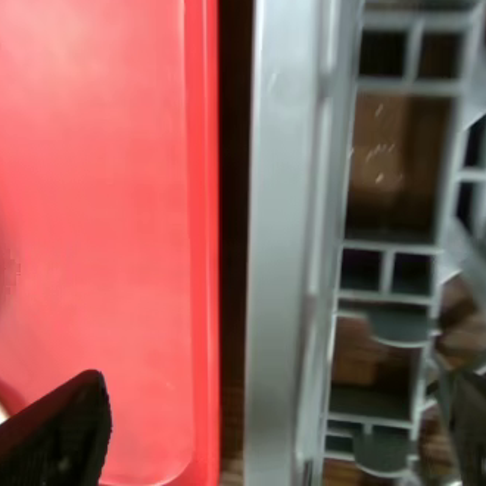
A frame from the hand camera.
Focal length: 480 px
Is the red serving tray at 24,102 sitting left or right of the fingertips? left
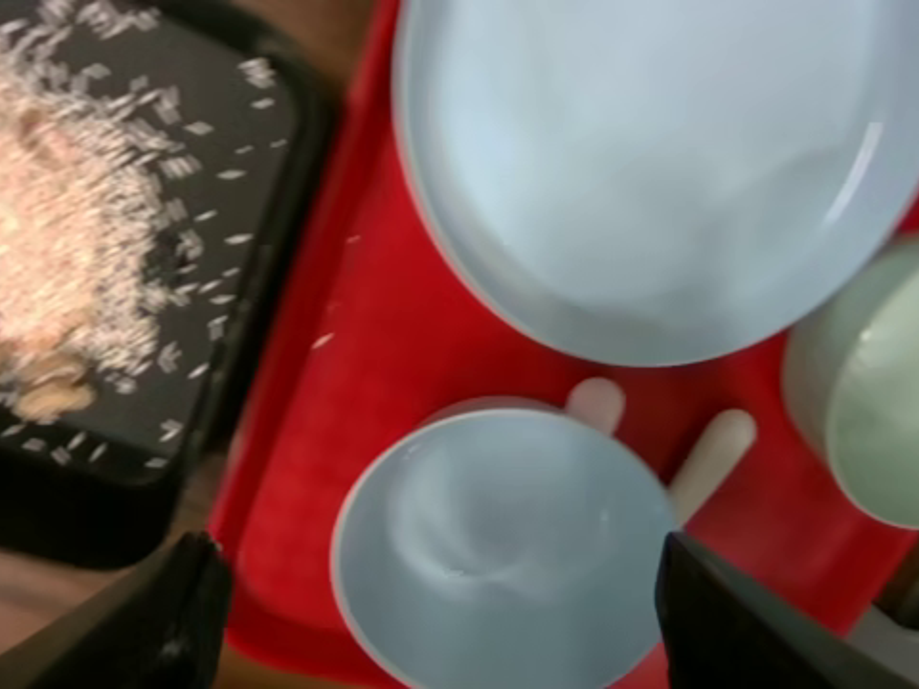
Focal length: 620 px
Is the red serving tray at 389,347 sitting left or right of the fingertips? left
